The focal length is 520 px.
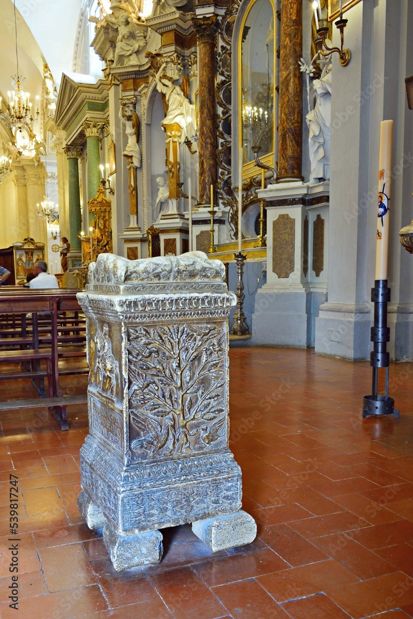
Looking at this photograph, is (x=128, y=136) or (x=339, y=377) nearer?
(x=339, y=377)

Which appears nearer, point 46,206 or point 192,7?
point 192,7

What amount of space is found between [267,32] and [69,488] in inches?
340

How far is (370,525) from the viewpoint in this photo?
6.79 feet

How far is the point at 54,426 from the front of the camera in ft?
11.9

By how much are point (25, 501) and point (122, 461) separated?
79cm

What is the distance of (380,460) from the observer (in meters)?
2.76

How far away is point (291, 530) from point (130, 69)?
1297 centimetres

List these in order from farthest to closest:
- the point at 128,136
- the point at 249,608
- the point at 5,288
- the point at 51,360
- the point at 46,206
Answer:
the point at 46,206 → the point at 128,136 → the point at 5,288 → the point at 51,360 → the point at 249,608

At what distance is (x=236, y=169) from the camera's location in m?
9.83

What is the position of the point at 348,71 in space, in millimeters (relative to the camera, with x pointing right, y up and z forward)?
(1673, 2808, 6078)

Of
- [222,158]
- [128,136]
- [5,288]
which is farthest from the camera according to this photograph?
[128,136]

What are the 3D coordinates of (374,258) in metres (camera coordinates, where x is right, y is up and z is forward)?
(1.94, 0.59, 5.95)

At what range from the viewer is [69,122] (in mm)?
19453

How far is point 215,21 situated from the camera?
9.71 metres

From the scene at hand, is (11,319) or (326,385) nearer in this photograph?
(326,385)

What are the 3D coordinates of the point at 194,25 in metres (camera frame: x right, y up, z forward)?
(-0.22, 5.40, 9.80)

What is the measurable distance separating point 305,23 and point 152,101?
6058mm

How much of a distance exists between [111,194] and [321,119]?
8709mm

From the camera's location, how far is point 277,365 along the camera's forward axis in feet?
18.8

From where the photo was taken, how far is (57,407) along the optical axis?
395cm

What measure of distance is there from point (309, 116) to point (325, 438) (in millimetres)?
5133

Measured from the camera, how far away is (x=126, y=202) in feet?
45.3
